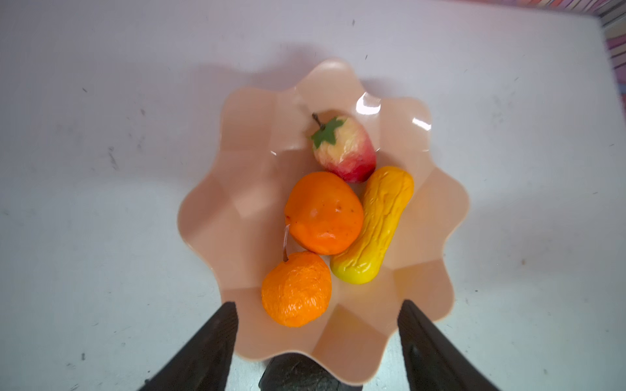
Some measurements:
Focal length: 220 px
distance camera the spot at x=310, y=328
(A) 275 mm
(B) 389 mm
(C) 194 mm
(C) 194 mm
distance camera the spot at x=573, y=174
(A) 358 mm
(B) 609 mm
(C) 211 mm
(A) 358 mm
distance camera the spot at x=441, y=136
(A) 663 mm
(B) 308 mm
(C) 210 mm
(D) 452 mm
(B) 308 mm
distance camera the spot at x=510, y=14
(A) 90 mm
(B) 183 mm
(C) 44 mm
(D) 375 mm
(D) 375 mm
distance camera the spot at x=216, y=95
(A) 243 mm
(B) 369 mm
(A) 243 mm
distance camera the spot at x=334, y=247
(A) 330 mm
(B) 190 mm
(B) 190 mm
